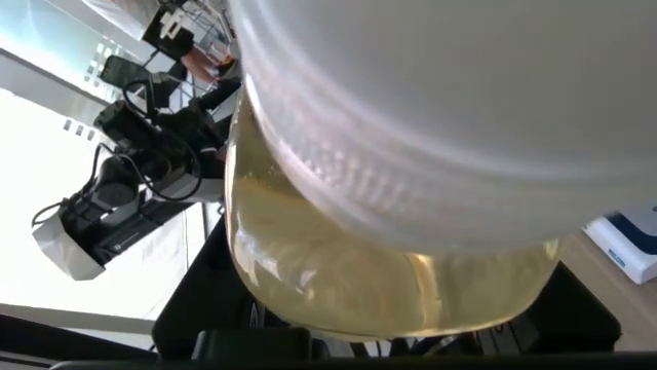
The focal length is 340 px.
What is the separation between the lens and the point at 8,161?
187.1 centimetres

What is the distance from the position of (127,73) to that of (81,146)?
2.472ft

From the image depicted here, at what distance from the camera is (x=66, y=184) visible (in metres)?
1.95

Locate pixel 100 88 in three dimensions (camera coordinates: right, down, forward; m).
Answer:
(-1.704, -0.700, 2.478)

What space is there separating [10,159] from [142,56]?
1.33m

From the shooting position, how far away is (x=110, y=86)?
8.264 feet

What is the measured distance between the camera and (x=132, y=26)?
2.46m

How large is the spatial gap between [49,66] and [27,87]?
0.33m

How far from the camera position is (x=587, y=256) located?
0.36 m

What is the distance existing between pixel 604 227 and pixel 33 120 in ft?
9.14

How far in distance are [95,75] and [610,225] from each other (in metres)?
3.14

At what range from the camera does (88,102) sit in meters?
2.26

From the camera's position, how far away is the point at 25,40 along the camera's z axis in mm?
2333

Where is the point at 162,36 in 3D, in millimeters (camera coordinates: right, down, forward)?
(-1224, -1080, 2458)

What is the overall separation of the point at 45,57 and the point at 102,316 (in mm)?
2082

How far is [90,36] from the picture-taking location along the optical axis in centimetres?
272.4

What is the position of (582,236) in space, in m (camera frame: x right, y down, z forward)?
(0.279, 0.060, 0.366)

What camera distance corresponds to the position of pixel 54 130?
7.033 ft
